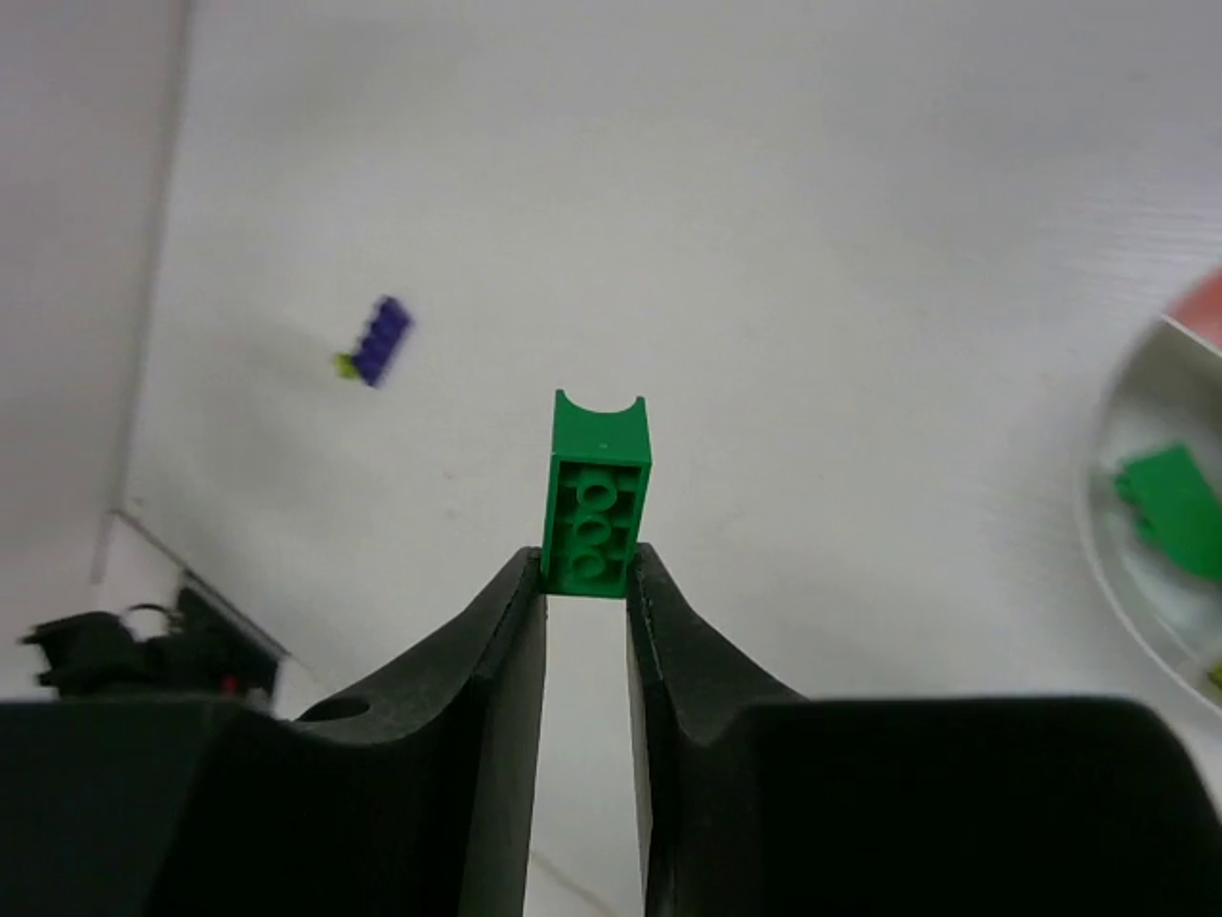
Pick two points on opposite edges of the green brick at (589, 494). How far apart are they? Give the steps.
True size ~ 1.7 cm
Endpoints: (549, 491), (644, 500)
Size in the image = sqrt((644 - 549)**2 + (500 - 491)**2) = 95 px
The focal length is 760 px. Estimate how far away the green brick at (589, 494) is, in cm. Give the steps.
Distance = focal length * true size / size in the image = 760 * 1.7 / 95 = 13.6 cm
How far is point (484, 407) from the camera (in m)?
0.508
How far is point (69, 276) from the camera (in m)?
0.767
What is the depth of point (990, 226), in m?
0.324
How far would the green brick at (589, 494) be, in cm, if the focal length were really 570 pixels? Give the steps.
Distance = focal length * true size / size in the image = 570 * 1.7 / 95 = 10.2 cm
